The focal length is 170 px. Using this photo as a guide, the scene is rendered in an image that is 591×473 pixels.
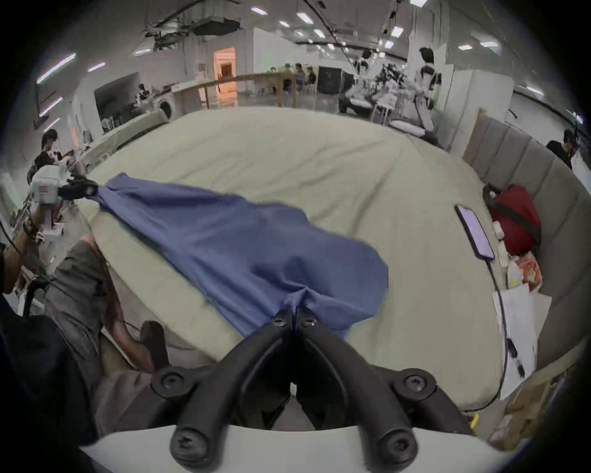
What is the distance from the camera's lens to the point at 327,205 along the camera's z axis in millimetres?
283

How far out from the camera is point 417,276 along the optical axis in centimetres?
20.3

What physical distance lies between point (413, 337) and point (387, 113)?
3478 mm

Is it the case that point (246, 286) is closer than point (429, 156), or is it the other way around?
point (246, 286)

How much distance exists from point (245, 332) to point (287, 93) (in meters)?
7.234

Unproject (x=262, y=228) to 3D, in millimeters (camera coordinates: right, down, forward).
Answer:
(-45, -11, 231)

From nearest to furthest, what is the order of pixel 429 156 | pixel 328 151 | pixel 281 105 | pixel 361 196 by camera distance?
1. pixel 361 196
2. pixel 328 151
3. pixel 429 156
4. pixel 281 105

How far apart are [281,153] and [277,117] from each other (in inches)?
17.96

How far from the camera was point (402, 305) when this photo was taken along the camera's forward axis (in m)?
0.178

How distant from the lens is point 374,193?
31.6 cm

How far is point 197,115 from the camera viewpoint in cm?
93.8

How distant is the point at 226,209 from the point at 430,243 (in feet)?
1.120

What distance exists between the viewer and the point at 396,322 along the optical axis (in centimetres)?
16.6

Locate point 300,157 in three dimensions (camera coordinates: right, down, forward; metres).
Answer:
(0.013, -0.190, 0.393)

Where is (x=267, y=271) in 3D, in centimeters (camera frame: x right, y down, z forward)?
(-3.0, 3.6, 17.9)

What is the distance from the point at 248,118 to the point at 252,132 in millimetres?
280

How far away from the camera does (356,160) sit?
0.407 meters

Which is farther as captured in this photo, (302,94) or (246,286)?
(302,94)

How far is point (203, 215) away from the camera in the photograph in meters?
0.247

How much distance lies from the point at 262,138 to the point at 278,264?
45.8 cm

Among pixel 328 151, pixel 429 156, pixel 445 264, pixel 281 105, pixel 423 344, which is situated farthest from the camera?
pixel 281 105

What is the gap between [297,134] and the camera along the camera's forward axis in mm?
517

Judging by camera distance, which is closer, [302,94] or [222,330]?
[222,330]
